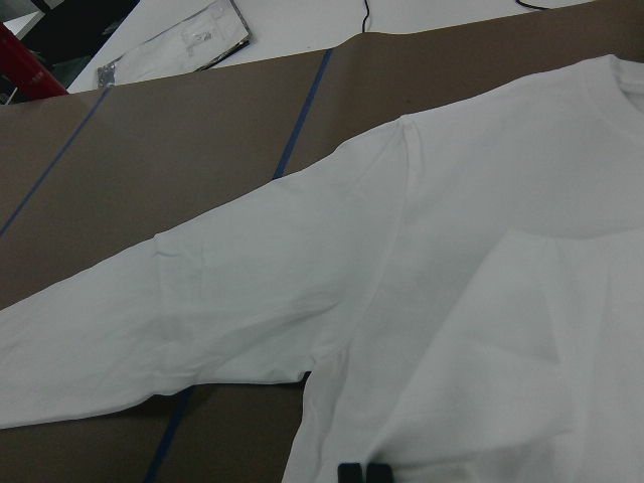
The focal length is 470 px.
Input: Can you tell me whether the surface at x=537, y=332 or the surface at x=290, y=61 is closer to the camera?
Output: The surface at x=537, y=332
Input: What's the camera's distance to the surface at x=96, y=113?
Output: Around 72.2 centimeters
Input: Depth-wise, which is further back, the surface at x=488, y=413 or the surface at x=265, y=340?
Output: The surface at x=265, y=340
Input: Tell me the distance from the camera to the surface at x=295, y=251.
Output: Around 40.6 centimeters
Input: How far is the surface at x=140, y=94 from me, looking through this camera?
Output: Around 70.5 centimeters
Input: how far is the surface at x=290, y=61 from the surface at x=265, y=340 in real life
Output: Around 38.7 centimeters
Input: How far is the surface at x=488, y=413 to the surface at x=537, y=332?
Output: Around 6.2 centimeters
